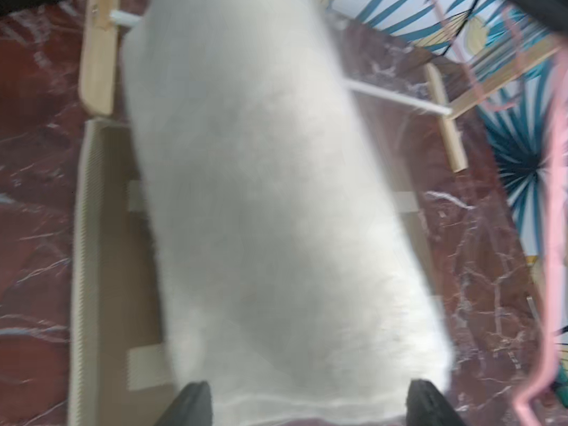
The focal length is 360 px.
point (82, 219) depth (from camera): 32.9 centimetres
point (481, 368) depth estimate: 52.3 centimetres
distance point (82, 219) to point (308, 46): 26.2 centimetres
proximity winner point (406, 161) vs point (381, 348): point (381, 348)
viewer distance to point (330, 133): 16.2 centimetres
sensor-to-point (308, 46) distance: 16.8 centimetres
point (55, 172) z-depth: 34.1 centimetres
